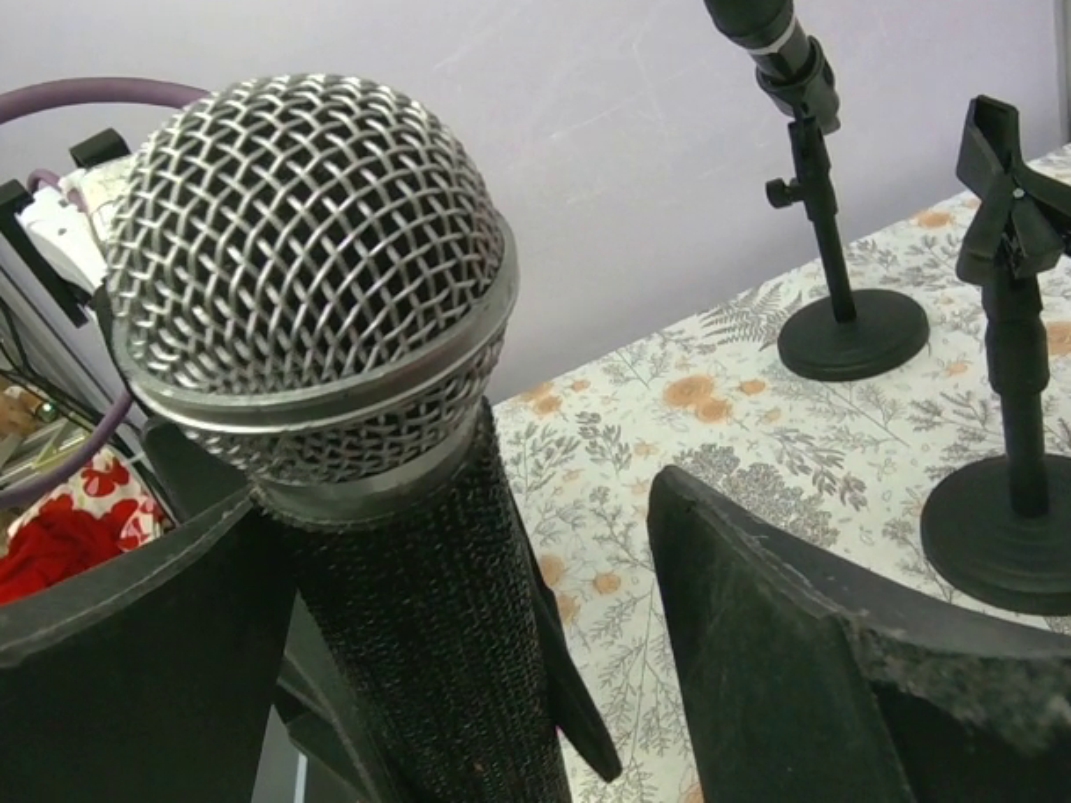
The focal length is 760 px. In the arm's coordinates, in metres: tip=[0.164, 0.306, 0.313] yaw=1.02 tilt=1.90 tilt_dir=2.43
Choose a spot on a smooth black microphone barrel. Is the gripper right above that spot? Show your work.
Smooth black microphone barrel: at (417, 584)
Where the gripper would land: (553, 619)
Offset right in the picture ≈ -0.009 m
Offset up in the picture ≈ -0.027 m (measured in the arm's xy plane; from this camera angle, the point appears above the landing spot)
Picture right, in the arm's axes = (cos(yaw), sin(yaw)) = (cos(1.02), sin(1.02)) = (0.523, 0.852)
Picture up, in the arm's axes = (-sin(yaw), cos(yaw)) = (-0.852, 0.523)
Move = offset right · picture right + offset up · picture up = -0.009 · (0.523, 0.852) + (-0.027) · (-0.852, 0.523) = (0.018, -0.022) m
Goal = tip + move = (0.164, 0.306) + (0.018, -0.022) = (0.182, 0.284) m
Distance to move = √(0.018² + (-0.022)²) = 0.028 m
Lined up (within 0.02 m)? 0.028 ≥ 0.02, so no
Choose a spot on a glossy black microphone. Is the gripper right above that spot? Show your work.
Glossy black microphone: at (313, 262)
Where the gripper would land: (553, 619)
Offset right in the picture ≈ 0.008 m (measured in the arm's xy plane; from this camera angle, the point appears left of the landing spot)
Offset up in the picture ≈ -0.038 m (measured in the arm's xy plane; from this camera angle, the point appears above the landing spot)
Picture right, in the arm's axes = (cos(yaw), sin(yaw)) = (cos(1.02), sin(1.02)) = (0.523, 0.852)
Picture up, in the arm's axes = (-sin(yaw), cos(yaw)) = (-0.852, 0.523)
Move = offset right · picture right + offset up · picture up = 0.008 · (0.523, 0.852) + (-0.038) · (-0.852, 0.523) = (0.037, -0.013) m
Goal = tip + move = (0.164, 0.306) + (0.037, -0.013) = (0.201, 0.293) m
Distance to move = √(0.037² + (-0.013)²) = 0.039 m
Lined up (within 0.02 m)? 0.039 ≥ 0.02, so no
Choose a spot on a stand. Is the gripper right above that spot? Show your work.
Stand: at (1043, 531)
Where the gripper would land: (553, 619)
Offset right in the picture ≈ 0.201 m
Offset up in the picture ≈ 0.195 m
Picture right, in the arm's axes = (cos(yaw), sin(yaw)) = (cos(1.02), sin(1.02)) = (0.523, 0.852)
Picture up, in the arm's axes = (-sin(yaw), cos(yaw)) = (-0.852, 0.523)
Move = offset right · picture right + offset up · picture up = 0.201 · (0.523, 0.852) + 0.195 · (-0.852, 0.523) = (-0.061, 0.273) m
Goal = tip + move = (0.164, 0.306) + (-0.061, 0.273) = (0.103, 0.579) m
Distance to move = √((-0.061)² + 0.273²) = 0.280 m
Lined up (within 0.02 m)? 0.280 ≥ 0.02, so no
